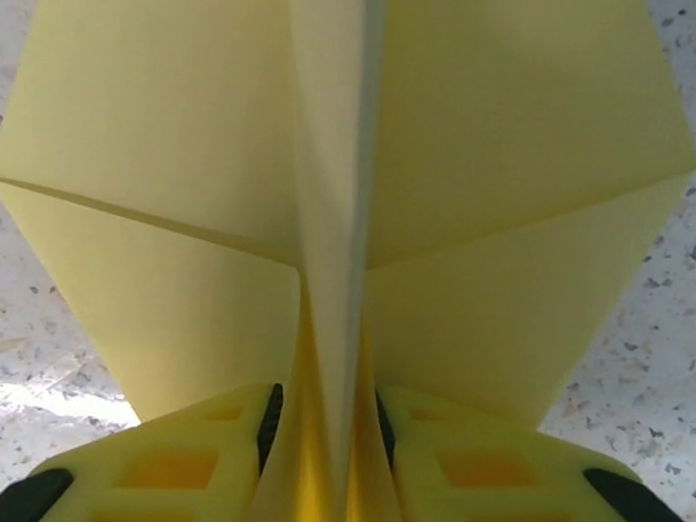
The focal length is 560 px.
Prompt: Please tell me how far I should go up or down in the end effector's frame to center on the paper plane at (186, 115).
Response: 45 mm up relative to the gripper axis.

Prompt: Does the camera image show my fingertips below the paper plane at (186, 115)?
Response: Yep.

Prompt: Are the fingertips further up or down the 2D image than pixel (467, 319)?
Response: The fingertips are further down in the 2D image.

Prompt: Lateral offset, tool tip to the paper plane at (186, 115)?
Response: I'd say 23 mm left.

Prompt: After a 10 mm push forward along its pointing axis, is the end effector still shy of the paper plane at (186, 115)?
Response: yep

